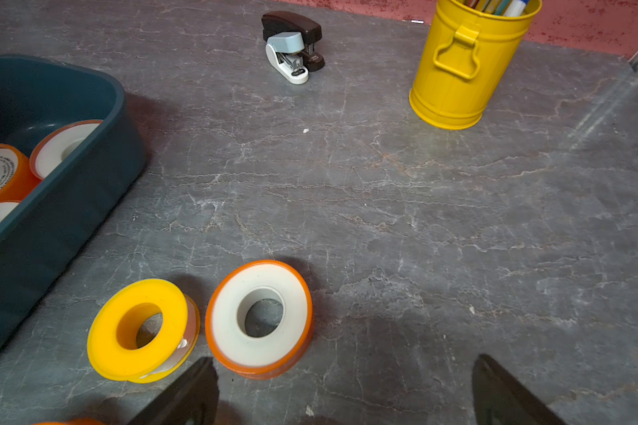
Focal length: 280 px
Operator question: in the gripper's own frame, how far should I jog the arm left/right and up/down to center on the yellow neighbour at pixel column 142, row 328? Left by 14.3 cm / down by 6.7 cm.
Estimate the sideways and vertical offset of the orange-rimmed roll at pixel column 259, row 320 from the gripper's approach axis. Left by 6.2 cm / down by 6.9 cm.
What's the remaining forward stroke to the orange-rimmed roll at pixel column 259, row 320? 8.9 cm.
